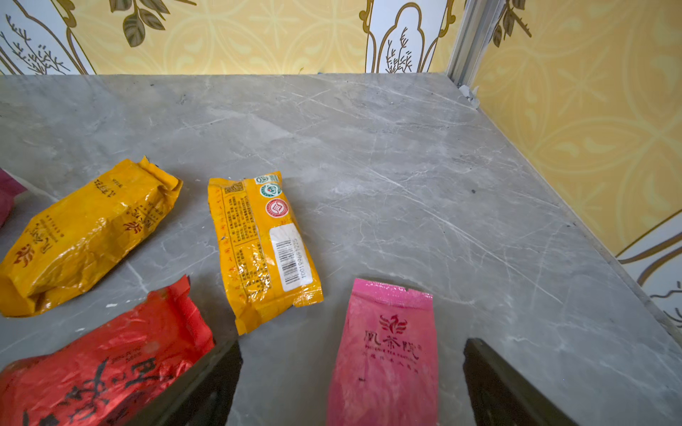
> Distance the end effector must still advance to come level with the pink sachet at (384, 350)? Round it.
2 cm
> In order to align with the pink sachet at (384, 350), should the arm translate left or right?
Right
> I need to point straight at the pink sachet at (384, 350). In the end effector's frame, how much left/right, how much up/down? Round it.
Right 2 cm; down 3 cm
